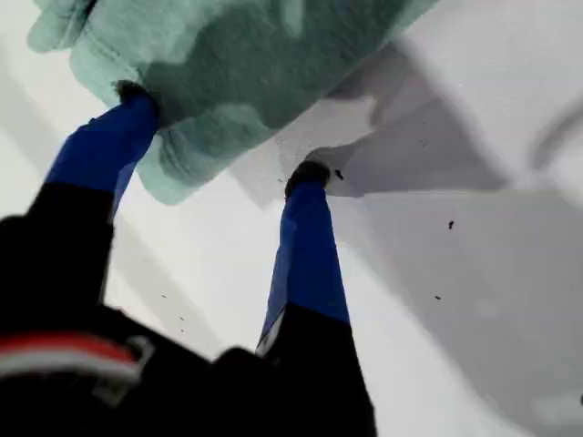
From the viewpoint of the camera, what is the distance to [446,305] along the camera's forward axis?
0.569 ft

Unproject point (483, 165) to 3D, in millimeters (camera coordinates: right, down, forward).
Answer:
(62, -17, 143)

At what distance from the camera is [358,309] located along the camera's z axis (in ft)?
0.641

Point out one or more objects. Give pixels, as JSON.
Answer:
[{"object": "cloth", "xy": [272, 55]}]

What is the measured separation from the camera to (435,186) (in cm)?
15.3

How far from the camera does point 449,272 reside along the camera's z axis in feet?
0.543

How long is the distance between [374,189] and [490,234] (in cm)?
4.2

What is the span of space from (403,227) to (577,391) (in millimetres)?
87

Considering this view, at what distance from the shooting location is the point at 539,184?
0.135 metres

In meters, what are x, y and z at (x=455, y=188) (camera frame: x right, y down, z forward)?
(0.056, -0.010, 0.151)

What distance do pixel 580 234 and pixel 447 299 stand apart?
2.07 inches

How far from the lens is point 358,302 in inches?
7.61

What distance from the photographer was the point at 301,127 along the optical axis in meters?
0.167

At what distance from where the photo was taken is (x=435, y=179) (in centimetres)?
15.3
